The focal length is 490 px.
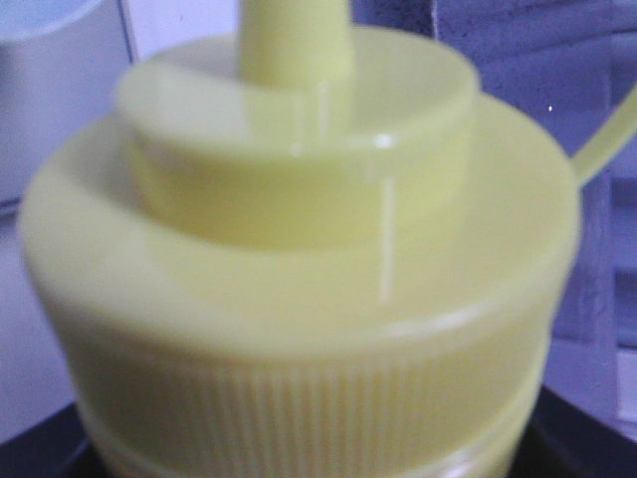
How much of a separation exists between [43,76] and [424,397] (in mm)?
181

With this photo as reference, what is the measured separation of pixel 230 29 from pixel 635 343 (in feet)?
2.977

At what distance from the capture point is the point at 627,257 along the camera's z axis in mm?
851

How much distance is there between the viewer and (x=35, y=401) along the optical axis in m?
0.211

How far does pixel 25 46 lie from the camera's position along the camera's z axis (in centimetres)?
16.6

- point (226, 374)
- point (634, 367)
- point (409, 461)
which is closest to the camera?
point (226, 374)

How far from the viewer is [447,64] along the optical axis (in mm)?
144

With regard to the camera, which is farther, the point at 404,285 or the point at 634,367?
the point at 634,367

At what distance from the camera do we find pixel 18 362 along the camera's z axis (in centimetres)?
20.7

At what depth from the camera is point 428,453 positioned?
6.4cm

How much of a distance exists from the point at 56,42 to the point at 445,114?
170 mm

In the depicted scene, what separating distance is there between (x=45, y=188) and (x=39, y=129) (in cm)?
14.8

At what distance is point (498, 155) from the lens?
61 mm

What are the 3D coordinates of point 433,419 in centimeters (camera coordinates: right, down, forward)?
(1.0, 1.6, 4.2)

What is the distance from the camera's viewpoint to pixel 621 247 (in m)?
0.853

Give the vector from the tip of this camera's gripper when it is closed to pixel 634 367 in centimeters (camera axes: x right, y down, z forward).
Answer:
(56.5, 21.8, 76.3)

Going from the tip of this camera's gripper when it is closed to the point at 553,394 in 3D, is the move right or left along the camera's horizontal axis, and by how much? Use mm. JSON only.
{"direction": "right", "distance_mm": 22}

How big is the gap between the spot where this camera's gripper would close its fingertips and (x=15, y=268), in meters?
0.154

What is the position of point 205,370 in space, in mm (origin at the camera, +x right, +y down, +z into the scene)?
(-8, 10, 34)

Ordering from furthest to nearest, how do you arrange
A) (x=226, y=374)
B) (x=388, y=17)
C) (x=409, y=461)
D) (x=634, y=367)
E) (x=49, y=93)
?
(x=634, y=367) > (x=388, y=17) > (x=49, y=93) > (x=409, y=461) > (x=226, y=374)

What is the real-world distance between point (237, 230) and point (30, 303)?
20.4 centimetres

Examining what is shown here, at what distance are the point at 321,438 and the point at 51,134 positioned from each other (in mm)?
175

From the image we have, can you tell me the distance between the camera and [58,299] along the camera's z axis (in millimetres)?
37

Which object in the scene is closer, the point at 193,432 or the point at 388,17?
the point at 193,432

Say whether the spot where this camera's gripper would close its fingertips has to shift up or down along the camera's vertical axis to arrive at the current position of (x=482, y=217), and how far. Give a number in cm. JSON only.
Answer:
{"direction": "up", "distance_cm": 3.3}

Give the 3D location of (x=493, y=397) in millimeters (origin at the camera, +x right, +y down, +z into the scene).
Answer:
(16, 15, 44)

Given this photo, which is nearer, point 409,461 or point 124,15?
point 409,461
